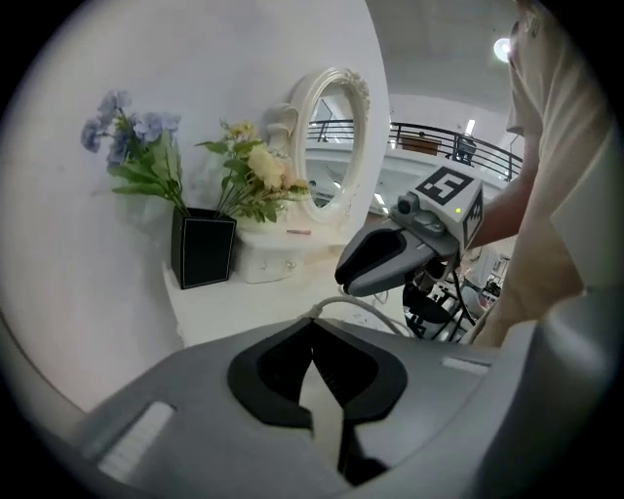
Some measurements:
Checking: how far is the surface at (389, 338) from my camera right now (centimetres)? approximately 6.6 centimetres
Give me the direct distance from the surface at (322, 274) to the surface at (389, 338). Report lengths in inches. approximately 15.0 inches
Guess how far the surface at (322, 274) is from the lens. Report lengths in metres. approximately 0.445 metres
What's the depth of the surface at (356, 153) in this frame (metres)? approximately 0.731 metres
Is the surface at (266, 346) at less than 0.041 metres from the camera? no
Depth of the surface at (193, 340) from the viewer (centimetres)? approximately 13.1 centimetres
